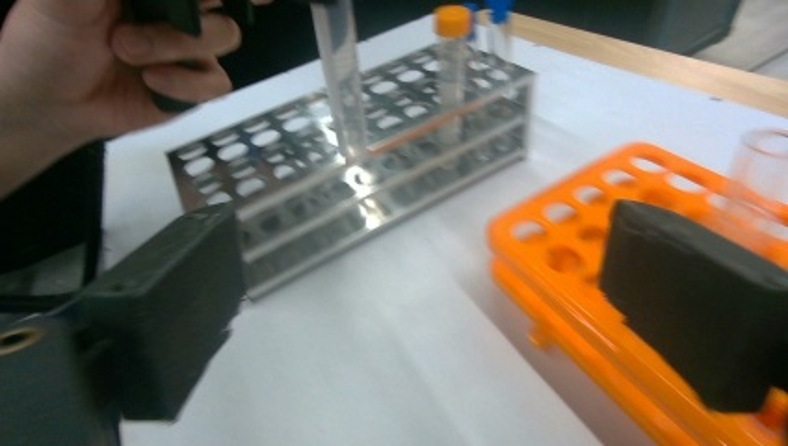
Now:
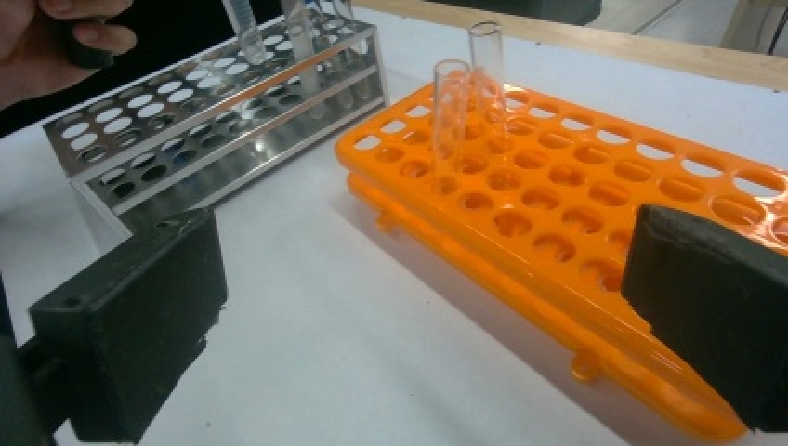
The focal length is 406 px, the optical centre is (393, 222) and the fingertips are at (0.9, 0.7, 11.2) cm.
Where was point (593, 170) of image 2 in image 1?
out of view
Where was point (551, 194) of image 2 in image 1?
out of view
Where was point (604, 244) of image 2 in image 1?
out of view
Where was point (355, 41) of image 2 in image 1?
[510, 89]
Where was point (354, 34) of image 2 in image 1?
[509, 81]
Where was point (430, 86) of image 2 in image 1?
[607, 163]
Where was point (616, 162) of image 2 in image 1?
out of view
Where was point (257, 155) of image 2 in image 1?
[378, 207]
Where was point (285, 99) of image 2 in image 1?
[418, 147]
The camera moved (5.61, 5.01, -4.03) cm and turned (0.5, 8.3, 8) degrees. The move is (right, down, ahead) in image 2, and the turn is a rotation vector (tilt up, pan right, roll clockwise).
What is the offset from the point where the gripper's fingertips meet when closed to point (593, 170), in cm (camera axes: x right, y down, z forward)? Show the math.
Same point in image 1: out of view, so can't triangulate
Estimated depth ~ 20.6 cm
Right of the camera = (x - centre x) * depth / focal length = (593 - 393) * 20.6 / 406 = 10.1 cm
Down from the camera = (y - centre y) * depth / focal length = (170 - 222) * 20.6 / 406 = -2.6 cm
Offset = (right, down, depth) - fingertips = (10.1, -2.6, 20.6) - (0.9, 0.7, 11.2) = (9.2, -3.3, 9.4) cm
Would the fingertips close on that exact spot? no
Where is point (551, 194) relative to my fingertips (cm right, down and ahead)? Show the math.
Same point in image 1: out of view, so can't triangulate
Estimated depth ~ 20.0 cm
Right of the camera = (x - centre x) * depth / focal length = (551 - 393) * 20.0 / 406 = 7.8 cm
Down from the camera = (y - centre y) * depth / focal length = (194 - 222) * 20.0 / 406 = -1.4 cm
Offset = (right, down, depth) - fingertips = (7.8, -1.4, 20.0) - (0.9, 0.7, 11.2) = (6.9, -2.1, 8.8) cm
Would the fingertips close on that exact spot? no
